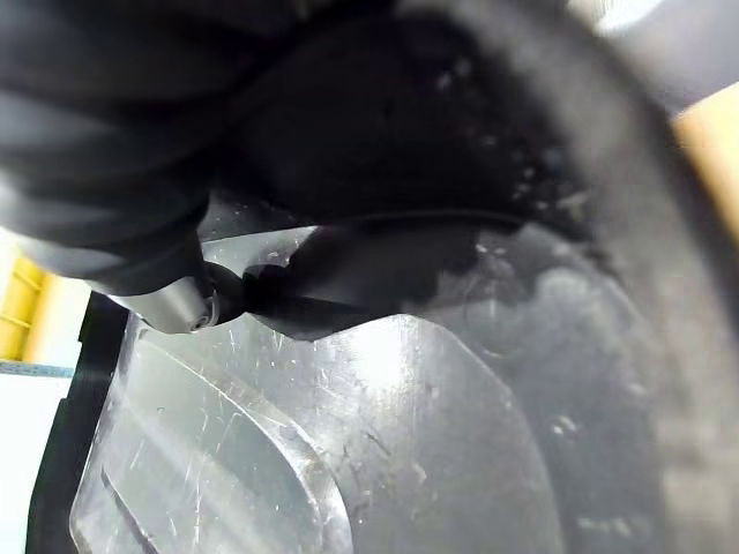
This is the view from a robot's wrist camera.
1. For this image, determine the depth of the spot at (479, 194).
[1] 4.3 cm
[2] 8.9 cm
[2]
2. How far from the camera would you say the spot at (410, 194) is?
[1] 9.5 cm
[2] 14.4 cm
[1]
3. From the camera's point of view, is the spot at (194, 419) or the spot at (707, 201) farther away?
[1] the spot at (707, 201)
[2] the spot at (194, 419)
[2]
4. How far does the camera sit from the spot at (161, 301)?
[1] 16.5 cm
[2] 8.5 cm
[2]
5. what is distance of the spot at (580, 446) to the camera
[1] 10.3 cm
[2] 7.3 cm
[2]
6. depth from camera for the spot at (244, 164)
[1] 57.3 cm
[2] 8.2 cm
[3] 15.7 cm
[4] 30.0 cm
[2]
